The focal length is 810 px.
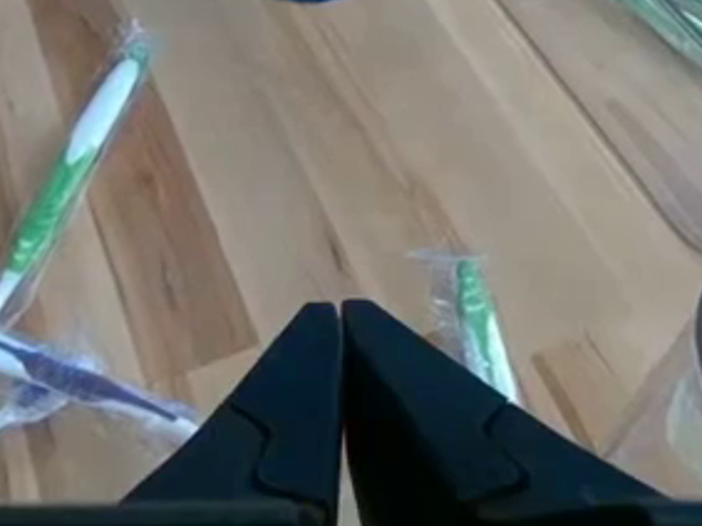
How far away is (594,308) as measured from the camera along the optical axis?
1.001 feet

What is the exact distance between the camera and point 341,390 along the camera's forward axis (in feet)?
0.26

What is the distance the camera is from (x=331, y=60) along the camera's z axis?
354mm

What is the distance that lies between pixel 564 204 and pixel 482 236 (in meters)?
0.04

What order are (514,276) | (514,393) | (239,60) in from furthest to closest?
(239,60) > (514,276) > (514,393)

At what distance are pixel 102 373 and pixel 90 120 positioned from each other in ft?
0.36

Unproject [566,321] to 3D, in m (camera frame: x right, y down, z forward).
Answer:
(0.077, 0.020, 0.302)

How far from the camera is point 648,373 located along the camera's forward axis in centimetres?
29.5

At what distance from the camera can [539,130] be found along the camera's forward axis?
0.34 m

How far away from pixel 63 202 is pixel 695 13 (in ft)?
0.98

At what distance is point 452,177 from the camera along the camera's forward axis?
328 mm

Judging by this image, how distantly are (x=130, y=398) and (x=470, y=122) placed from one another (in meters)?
0.18

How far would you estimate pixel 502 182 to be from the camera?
32.9cm

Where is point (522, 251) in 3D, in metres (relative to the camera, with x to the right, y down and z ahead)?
(0.064, -0.005, 0.314)

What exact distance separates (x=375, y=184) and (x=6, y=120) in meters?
0.16

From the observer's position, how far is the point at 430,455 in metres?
0.07

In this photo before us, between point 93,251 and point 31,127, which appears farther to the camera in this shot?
point 31,127

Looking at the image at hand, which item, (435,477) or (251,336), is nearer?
(435,477)

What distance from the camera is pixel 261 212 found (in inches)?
12.38

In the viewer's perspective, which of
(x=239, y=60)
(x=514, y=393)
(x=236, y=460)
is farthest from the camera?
(x=239, y=60)

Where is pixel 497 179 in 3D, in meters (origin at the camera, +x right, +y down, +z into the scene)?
(0.058, -0.034, 0.329)

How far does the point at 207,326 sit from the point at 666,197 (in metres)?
0.19

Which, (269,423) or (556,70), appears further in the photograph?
(556,70)
